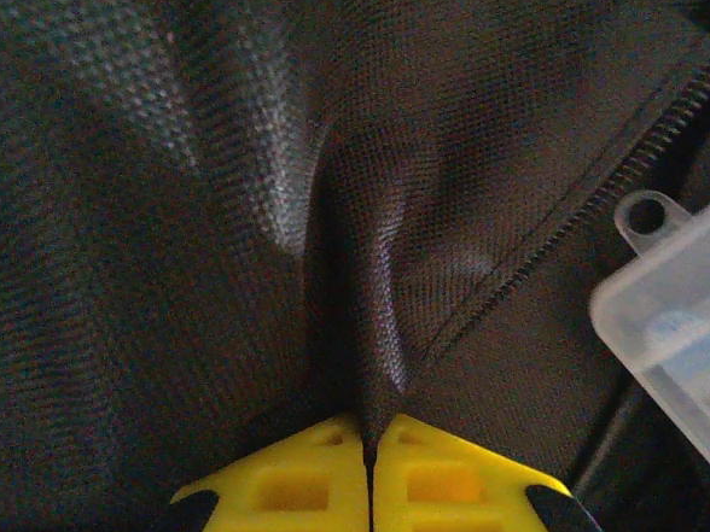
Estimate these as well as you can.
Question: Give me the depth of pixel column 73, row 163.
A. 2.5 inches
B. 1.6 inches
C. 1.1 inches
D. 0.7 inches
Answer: A.

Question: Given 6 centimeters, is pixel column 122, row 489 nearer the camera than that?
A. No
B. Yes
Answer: A.

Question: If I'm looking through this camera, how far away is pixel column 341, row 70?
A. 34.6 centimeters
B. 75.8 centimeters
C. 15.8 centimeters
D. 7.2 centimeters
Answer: D.

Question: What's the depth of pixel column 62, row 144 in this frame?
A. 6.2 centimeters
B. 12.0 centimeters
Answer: A.

